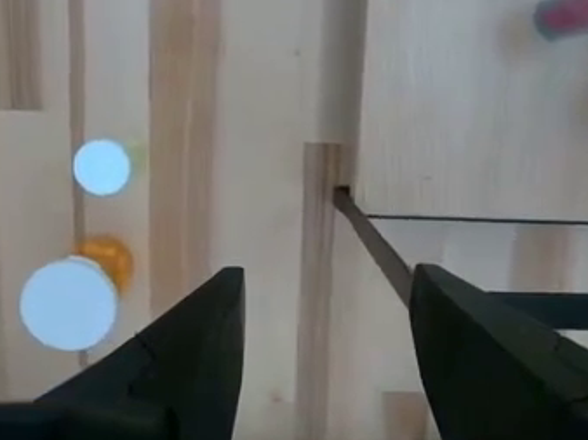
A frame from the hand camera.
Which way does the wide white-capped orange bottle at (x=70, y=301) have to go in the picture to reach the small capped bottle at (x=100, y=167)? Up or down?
up
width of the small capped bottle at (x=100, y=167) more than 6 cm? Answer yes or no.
No.
